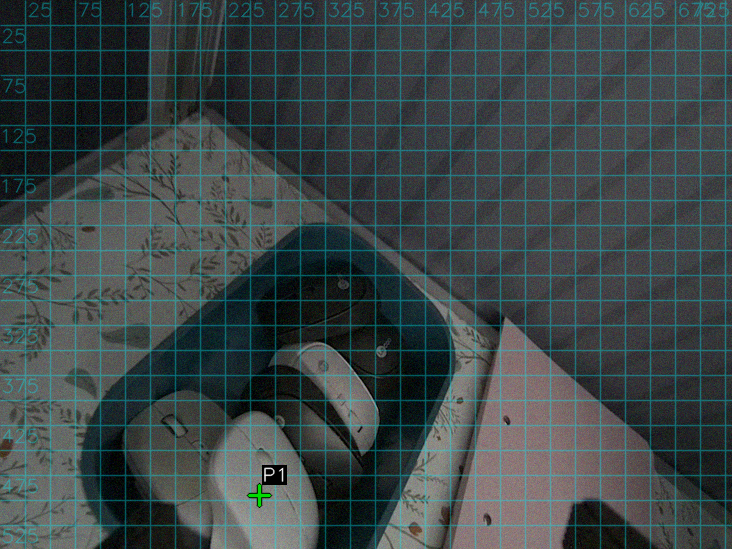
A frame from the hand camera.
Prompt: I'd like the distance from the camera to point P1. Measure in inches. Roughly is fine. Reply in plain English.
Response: Roughly 9 inches.

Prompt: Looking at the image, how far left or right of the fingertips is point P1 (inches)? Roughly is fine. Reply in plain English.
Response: 2 inches to the left, more or less.

